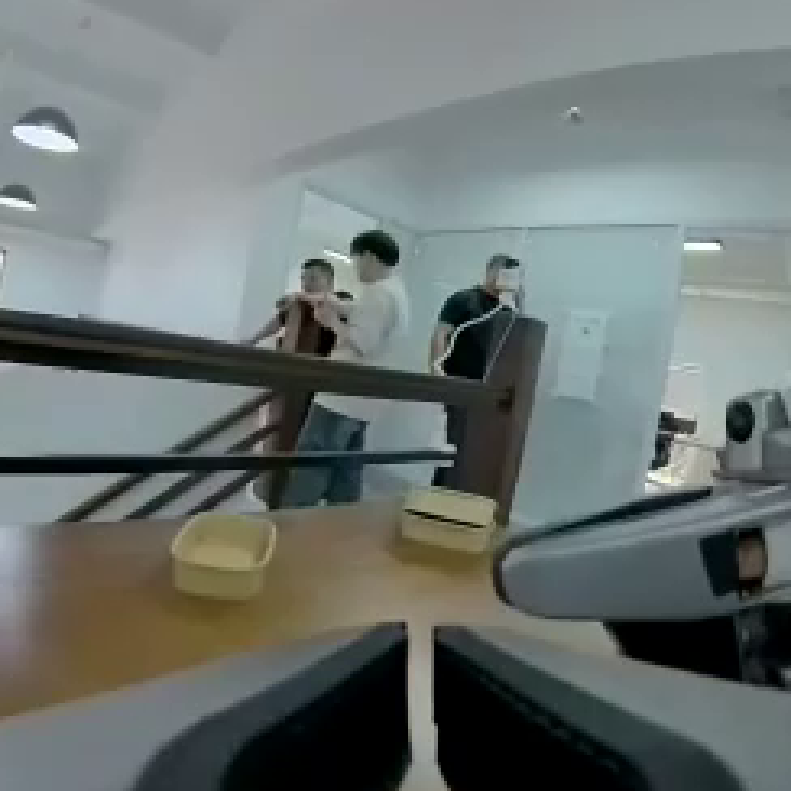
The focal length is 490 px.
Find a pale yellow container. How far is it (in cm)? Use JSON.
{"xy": [455, 520], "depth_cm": 83.9}
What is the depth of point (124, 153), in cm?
475.9
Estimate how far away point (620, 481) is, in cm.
314.7
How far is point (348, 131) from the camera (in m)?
2.311
